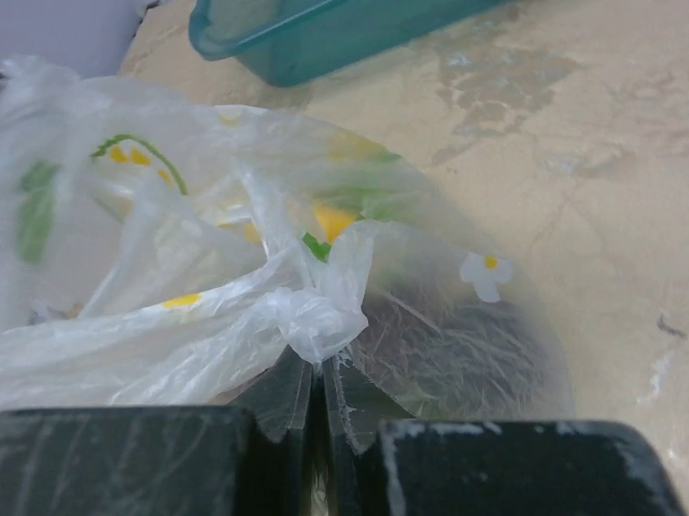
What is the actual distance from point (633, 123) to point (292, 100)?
289mm

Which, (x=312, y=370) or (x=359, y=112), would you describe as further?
(x=359, y=112)

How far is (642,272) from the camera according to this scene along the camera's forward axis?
0.826ft

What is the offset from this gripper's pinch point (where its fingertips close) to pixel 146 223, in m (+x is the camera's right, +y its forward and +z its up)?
(-0.070, 0.033, 0.042)

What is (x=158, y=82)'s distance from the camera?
607 mm

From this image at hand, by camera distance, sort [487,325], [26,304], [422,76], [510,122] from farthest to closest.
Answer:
[422,76] > [510,122] > [487,325] > [26,304]

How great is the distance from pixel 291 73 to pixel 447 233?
0.23 metres

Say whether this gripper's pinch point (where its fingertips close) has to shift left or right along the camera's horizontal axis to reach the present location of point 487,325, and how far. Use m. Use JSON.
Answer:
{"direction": "right", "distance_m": 0.086}

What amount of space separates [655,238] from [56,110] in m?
0.30

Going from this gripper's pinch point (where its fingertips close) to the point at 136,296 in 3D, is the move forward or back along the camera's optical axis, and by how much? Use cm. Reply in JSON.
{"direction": "forward", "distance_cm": 2.2}

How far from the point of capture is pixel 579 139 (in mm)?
299

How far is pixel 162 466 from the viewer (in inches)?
1.20

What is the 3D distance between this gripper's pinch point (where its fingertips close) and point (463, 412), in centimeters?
12.1

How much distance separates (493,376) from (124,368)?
7.14 inches

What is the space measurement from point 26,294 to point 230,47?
28.6 cm

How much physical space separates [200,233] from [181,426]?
0.16m

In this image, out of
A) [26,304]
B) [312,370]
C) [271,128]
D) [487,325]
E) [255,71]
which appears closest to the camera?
[312,370]

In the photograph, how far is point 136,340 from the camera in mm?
141

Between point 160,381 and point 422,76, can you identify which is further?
point 422,76

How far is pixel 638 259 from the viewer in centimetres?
25.5

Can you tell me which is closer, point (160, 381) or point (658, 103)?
point (160, 381)

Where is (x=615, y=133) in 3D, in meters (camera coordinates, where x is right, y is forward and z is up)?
(0.164, 0.290, 0.075)

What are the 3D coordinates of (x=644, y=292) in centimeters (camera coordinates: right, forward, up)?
(15.6, 24.7, -1.8)

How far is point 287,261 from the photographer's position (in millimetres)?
153

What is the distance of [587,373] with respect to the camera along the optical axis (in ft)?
0.80

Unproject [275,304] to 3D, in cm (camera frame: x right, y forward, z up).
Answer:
(-2.0, 13.6, -1.4)

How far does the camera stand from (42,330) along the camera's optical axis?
14.3 cm
